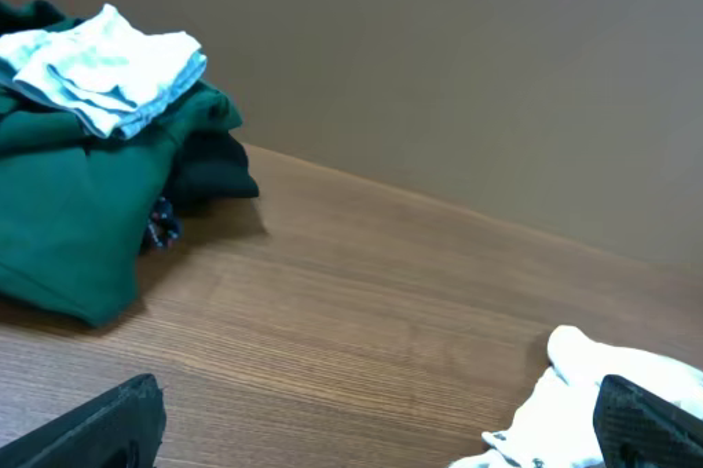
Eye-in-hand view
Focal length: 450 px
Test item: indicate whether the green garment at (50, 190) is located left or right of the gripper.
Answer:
left
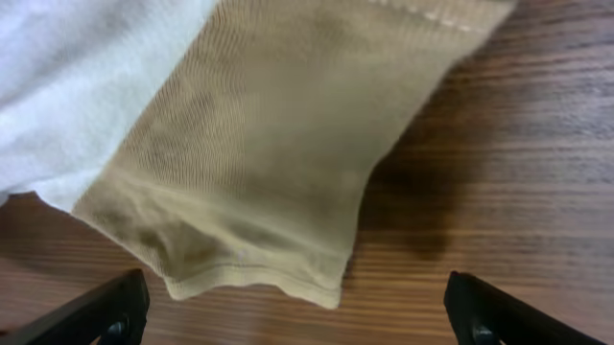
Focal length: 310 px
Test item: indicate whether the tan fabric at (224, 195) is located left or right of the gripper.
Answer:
left
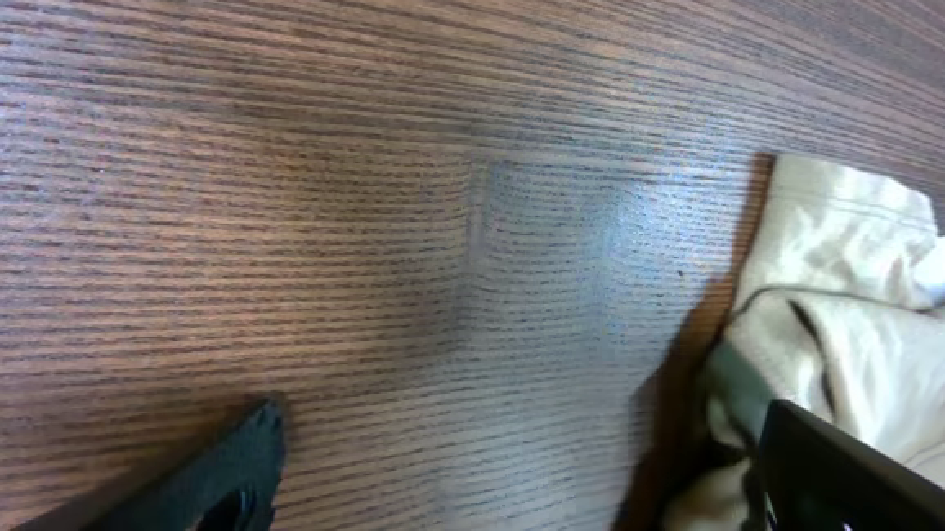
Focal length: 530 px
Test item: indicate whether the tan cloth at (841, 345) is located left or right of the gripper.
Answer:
right
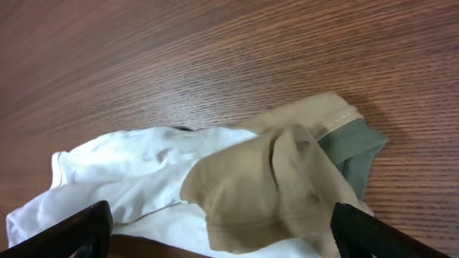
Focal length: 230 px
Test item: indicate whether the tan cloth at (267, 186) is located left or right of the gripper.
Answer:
right
